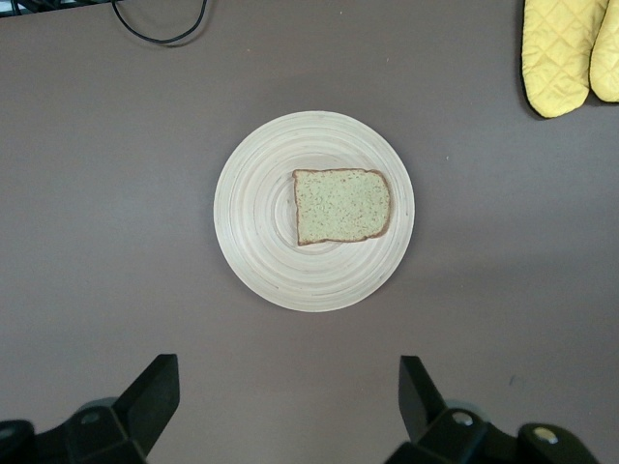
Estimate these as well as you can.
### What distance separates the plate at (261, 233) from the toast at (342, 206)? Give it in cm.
They're about 13.5 centimetres apart.

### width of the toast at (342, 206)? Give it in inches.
Close to 5.6 inches.

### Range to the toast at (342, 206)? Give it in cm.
Somewhere near 56.5 centimetres.

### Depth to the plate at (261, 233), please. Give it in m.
Roughly 0.592 metres.

